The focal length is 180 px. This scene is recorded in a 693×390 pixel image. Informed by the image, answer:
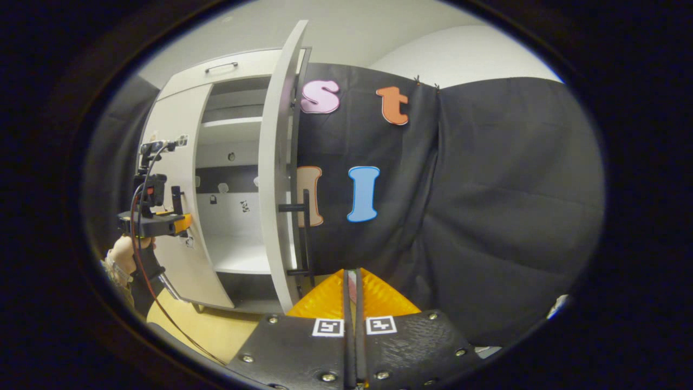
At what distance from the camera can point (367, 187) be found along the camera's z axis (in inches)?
31.74

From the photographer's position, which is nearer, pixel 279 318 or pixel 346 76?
pixel 279 318

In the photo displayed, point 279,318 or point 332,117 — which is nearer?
point 279,318

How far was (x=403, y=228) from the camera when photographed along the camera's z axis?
0.901 metres

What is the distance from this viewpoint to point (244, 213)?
2.021 feet

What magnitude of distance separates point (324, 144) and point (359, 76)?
44.2cm

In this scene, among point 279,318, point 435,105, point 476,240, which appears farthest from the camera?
point 435,105

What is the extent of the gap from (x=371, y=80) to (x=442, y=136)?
0.463 m

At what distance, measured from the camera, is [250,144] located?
577 mm

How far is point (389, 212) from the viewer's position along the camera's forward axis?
0.848 metres

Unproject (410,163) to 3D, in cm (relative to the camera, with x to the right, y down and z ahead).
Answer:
(29.6, -19.3, 76.2)

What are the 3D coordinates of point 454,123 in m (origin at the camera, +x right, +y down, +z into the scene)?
(0.497, -0.399, 0.622)

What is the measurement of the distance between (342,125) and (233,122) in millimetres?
476

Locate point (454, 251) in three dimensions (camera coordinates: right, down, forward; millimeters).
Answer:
(489, 266, 654)

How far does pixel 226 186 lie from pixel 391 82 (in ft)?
3.038

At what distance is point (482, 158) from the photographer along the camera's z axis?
0.514m

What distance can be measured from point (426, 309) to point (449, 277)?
34.1 cm

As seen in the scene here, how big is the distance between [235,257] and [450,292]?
0.959m

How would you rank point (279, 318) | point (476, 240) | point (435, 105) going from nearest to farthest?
point (279, 318) < point (476, 240) < point (435, 105)

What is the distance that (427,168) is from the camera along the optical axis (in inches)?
30.76

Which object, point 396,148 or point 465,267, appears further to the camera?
point 396,148

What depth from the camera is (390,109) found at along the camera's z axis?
0.691 metres

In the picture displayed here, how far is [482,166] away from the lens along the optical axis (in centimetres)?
51.8
